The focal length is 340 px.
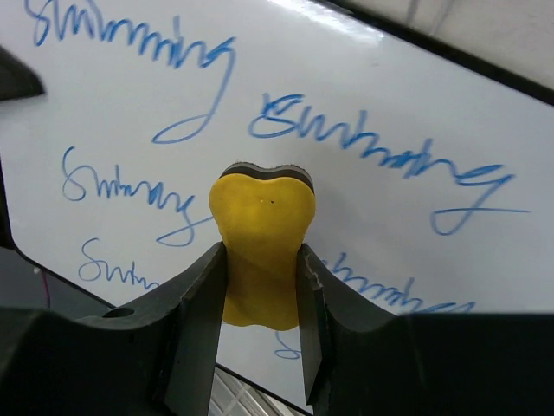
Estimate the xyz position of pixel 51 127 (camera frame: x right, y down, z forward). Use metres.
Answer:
(-0.164, -0.062, 0.244)

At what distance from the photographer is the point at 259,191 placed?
4.89 inches

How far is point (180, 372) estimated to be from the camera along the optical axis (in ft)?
0.233

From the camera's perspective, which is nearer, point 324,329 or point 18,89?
point 324,329

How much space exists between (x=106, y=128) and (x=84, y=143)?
26 millimetres

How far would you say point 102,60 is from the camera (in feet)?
0.697

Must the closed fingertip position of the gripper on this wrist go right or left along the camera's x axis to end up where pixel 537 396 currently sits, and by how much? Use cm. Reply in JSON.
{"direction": "right", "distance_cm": 2.9}

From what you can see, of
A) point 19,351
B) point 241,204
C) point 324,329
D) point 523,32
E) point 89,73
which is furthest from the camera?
point 523,32

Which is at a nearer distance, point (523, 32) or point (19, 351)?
point (19, 351)

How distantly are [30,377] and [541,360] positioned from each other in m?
0.049

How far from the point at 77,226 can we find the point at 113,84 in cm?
13.7

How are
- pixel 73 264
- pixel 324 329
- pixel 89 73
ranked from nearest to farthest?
pixel 324 329 < pixel 89 73 < pixel 73 264

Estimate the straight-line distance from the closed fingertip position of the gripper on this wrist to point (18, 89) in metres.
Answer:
0.204

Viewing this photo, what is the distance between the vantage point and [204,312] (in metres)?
0.095

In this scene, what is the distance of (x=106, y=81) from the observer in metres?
0.216

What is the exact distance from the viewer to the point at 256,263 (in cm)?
13.8

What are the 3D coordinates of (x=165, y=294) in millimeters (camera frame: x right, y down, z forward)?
(-30, 21, 89)

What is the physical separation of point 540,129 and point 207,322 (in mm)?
209

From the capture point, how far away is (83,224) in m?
0.287

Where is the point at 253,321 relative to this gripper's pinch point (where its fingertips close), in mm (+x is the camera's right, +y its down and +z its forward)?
(-5, 32, 3)

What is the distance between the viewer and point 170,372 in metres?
0.064

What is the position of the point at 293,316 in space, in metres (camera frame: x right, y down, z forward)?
(0.007, 0.046, 0.151)

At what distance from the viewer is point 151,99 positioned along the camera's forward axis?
0.720ft

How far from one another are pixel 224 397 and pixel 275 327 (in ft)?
0.944

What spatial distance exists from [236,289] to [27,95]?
0.204 m

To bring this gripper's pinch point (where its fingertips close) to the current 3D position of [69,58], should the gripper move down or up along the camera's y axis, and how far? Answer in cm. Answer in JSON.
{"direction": "up", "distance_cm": 11.7}
